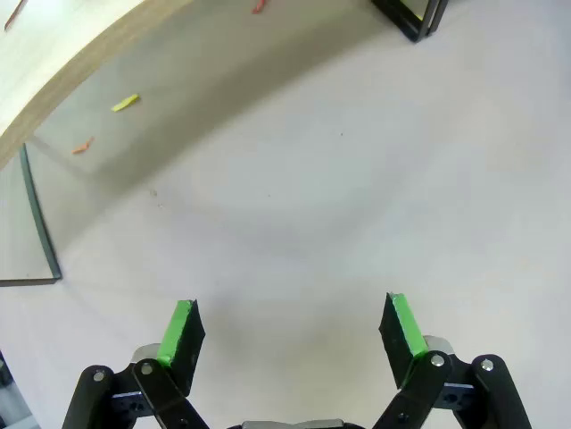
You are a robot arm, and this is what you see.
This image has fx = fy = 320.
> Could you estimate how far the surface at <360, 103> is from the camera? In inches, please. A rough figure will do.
9 inches.
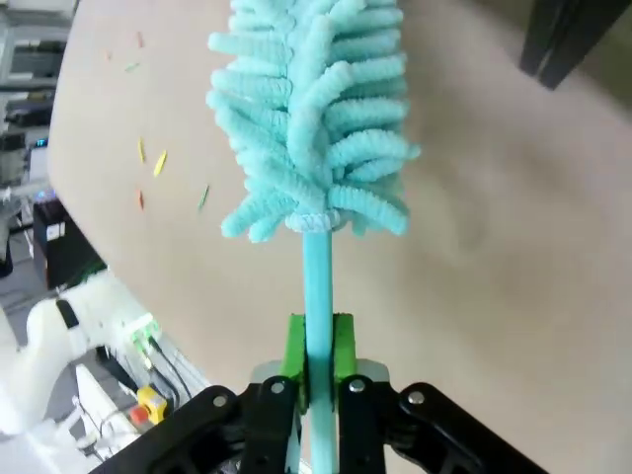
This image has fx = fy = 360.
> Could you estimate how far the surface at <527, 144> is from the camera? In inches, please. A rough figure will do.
7 inches.
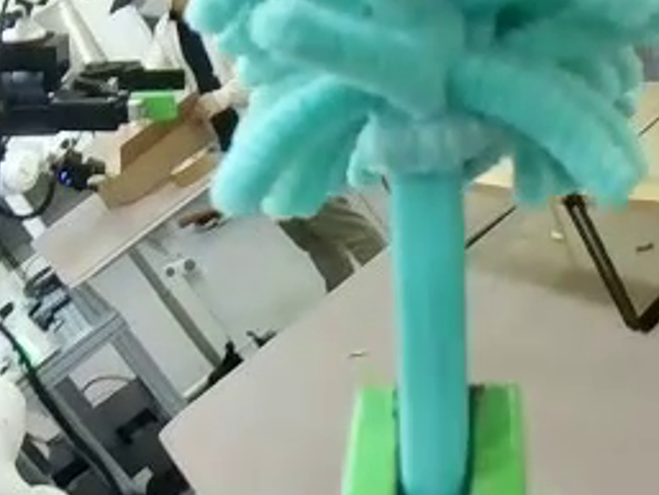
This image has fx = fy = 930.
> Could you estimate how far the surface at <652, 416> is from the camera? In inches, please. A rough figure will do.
29 inches.
